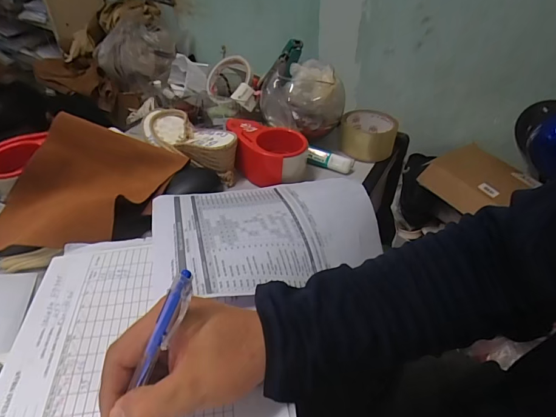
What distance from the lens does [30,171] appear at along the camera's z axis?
1.510 feet

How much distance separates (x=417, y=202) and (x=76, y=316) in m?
1.011

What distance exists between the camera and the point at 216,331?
22.7cm

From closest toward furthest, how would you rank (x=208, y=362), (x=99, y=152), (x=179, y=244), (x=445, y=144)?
(x=208, y=362)
(x=179, y=244)
(x=99, y=152)
(x=445, y=144)

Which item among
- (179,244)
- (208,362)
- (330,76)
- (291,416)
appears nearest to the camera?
(208,362)

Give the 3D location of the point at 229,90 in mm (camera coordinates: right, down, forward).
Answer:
(-91, -223, 671)

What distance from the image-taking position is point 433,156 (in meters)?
1.192

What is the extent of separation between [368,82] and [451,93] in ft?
0.894

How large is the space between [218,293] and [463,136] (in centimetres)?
113.7

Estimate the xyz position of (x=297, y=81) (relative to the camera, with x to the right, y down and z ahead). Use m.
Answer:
(0.029, -0.193, 0.540)

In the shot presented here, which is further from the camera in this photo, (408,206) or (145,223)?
(408,206)

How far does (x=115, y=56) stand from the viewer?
50.63 inches

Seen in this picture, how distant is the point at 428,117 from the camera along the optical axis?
3.899ft

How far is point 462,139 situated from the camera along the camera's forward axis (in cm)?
117.8

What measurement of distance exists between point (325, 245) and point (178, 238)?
0.160m

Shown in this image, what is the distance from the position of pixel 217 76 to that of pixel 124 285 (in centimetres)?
45.8

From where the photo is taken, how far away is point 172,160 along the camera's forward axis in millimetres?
509

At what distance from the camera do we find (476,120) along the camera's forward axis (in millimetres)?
1147

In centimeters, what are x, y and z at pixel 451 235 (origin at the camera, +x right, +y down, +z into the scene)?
(15.2, 2.4, 31.3)

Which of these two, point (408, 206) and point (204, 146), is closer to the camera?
point (204, 146)

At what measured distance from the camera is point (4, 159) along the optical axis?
499 mm

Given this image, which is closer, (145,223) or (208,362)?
(208,362)

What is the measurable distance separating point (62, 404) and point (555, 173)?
4.110 ft
